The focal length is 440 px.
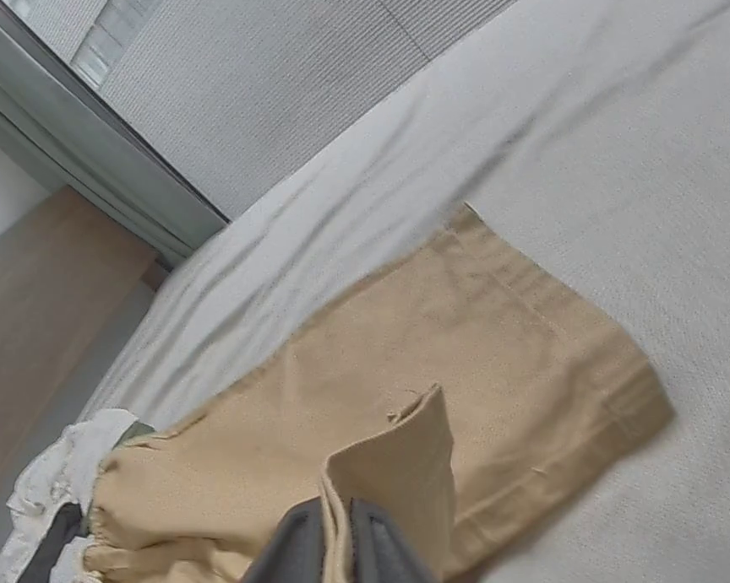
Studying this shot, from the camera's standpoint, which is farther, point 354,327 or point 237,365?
point 237,365

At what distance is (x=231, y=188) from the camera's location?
1.378 m

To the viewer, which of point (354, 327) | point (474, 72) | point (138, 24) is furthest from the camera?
point (138, 24)

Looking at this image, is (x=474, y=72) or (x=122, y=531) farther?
(x=474, y=72)

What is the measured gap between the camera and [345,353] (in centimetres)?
32.9

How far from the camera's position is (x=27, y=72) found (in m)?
0.967

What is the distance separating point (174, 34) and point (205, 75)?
0.174m

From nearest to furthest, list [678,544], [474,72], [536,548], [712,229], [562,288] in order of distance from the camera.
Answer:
[678,544] → [536,548] → [712,229] → [562,288] → [474,72]

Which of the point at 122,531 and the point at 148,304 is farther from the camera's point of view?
the point at 148,304

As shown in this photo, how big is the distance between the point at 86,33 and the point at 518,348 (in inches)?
62.49

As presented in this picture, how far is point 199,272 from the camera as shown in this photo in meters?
1.077

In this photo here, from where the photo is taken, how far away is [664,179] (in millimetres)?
222

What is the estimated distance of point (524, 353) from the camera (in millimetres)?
218

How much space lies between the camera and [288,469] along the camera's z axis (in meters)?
0.277

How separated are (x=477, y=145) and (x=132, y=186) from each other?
1.135 metres

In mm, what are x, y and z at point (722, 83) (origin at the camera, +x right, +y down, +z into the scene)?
(240, -134, 227)

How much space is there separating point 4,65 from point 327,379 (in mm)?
1381

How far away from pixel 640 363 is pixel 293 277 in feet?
1.411

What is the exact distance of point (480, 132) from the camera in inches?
17.33

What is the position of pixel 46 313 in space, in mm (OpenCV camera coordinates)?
(-837, 64, 986)

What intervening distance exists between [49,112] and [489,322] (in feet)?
4.468

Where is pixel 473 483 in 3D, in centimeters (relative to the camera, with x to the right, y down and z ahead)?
(4.3, 7.6, 16.4)

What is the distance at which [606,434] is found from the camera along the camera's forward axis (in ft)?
0.495
